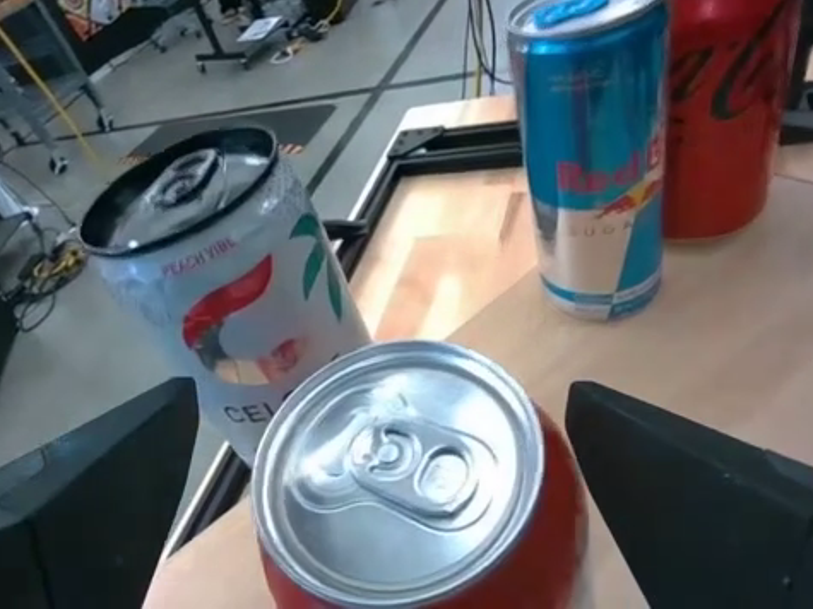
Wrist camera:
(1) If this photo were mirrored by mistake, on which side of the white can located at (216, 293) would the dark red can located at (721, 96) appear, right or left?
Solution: left
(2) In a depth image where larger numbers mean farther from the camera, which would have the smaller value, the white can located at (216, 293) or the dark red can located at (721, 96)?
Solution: the white can
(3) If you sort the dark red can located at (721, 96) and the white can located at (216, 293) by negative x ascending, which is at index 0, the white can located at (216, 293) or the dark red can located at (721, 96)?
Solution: the dark red can
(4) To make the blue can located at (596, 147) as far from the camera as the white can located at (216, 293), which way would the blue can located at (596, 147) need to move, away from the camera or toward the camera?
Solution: toward the camera
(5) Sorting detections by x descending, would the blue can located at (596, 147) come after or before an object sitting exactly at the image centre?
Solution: before
